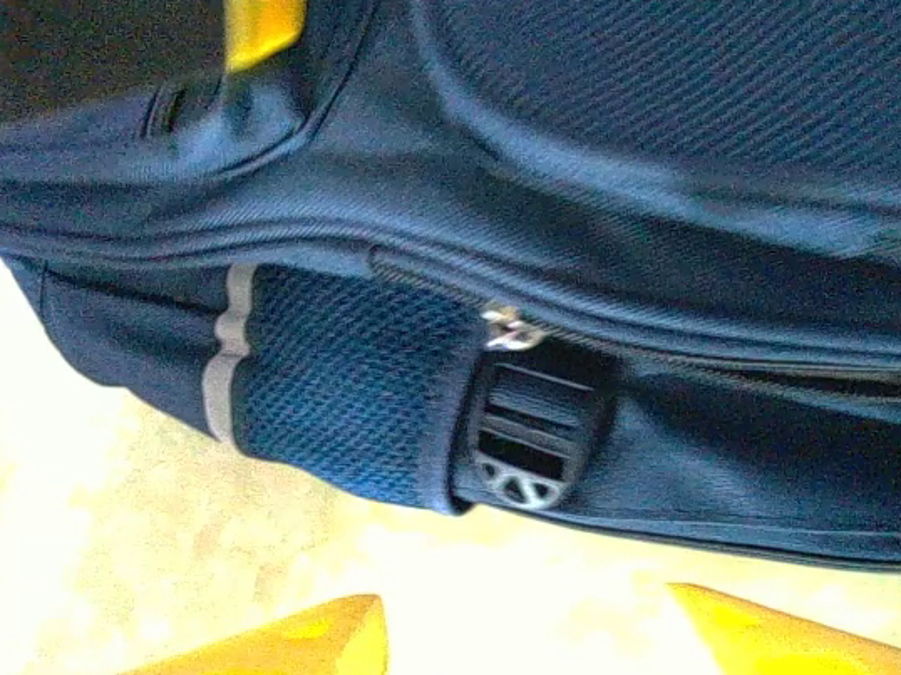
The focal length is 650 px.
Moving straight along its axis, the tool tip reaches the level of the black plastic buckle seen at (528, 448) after 2.5 inches.
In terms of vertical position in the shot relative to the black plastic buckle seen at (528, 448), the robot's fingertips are further down.
